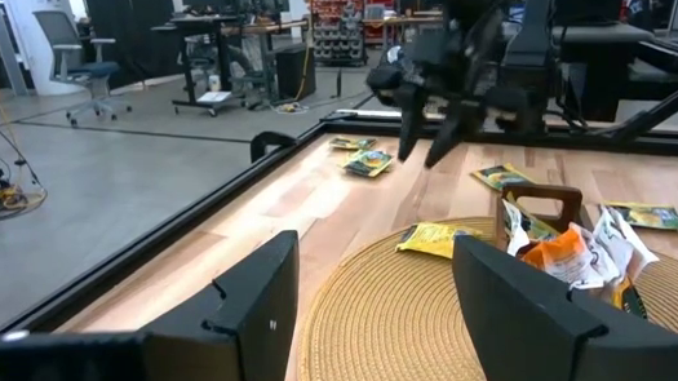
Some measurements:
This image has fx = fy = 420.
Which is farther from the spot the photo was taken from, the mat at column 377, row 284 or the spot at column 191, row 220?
spot at column 191, row 220
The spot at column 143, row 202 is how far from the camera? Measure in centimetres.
230.5
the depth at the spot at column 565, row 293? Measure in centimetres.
7.3
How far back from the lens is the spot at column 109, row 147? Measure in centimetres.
313.3
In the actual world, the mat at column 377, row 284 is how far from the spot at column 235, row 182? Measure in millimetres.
268
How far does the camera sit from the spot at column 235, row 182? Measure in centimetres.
55.3
